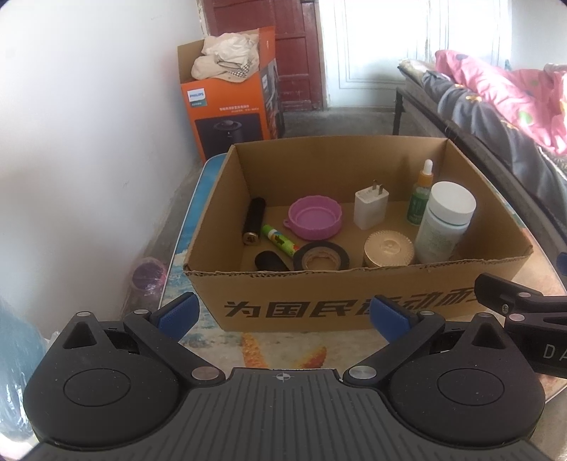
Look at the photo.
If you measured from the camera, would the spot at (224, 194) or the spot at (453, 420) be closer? The spot at (453, 420)
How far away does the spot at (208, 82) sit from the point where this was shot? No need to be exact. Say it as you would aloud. Forty-two inches
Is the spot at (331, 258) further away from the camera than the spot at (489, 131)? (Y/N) N
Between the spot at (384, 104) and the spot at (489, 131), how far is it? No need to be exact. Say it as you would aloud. Sixty-one inches
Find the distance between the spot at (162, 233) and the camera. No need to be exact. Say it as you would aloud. Forty-three inches
